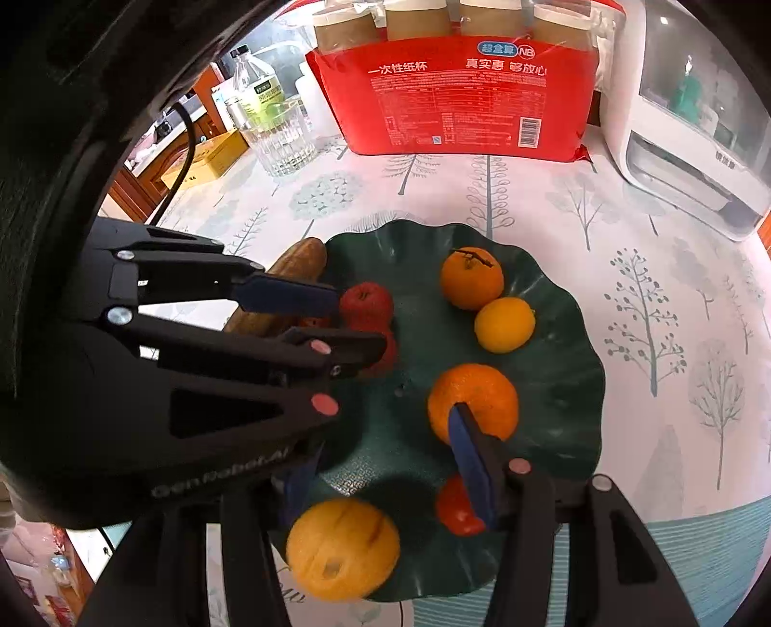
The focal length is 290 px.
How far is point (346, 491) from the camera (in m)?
0.155
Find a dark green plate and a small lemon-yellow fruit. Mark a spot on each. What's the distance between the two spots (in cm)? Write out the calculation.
Dark green plate: at (384, 456), depth ≈ 16.0 cm
Small lemon-yellow fruit: at (504, 323), depth ≈ 15.5 cm
Gap in the image plane ≈ 10.2 cm
Depth gap = 16.0 - 15.5 = 0.5 cm
Total distance = √(gap in the image plane² + depth gap²) = √(10.2² + 0.5²) = 10.2 cm
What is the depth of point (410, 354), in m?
0.184
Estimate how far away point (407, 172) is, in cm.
28.1
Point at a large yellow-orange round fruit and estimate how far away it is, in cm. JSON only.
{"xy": [477, 386], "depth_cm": 13.1}
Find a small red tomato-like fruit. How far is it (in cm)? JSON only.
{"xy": [456, 514], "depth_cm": 11.9}
